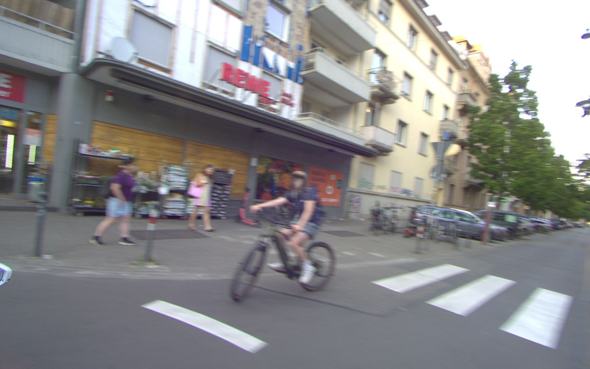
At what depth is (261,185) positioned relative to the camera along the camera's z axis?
12.6m

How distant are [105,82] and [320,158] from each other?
938 centimetres

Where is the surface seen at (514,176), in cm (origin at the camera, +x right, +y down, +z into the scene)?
(1552, -114, 2152)

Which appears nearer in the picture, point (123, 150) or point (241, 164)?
point (123, 150)

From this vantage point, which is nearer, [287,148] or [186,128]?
[186,128]

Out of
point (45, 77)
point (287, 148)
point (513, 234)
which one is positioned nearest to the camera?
point (45, 77)

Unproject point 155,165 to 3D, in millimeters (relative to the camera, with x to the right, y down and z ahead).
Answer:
(-4420, -828, 9497)

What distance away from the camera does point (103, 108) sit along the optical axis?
27.3ft

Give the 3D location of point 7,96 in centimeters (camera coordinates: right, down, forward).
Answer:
(-738, -238, 775)

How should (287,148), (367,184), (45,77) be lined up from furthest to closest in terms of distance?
(367,184) > (287,148) > (45,77)

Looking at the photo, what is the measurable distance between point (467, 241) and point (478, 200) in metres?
26.0

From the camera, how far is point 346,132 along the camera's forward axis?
15.0 m

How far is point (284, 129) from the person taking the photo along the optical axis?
1100 centimetres

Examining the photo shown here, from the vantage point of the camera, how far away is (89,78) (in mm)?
8032

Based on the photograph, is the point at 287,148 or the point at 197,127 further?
the point at 287,148

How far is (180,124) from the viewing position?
32.4ft

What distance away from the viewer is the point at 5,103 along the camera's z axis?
7731mm

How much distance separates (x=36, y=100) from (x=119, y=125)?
6.78 feet

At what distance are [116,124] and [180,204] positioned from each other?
9.07 ft

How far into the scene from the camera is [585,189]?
52.3 metres

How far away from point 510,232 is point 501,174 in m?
4.13

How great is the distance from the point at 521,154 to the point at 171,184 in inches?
1038

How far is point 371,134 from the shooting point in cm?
1701
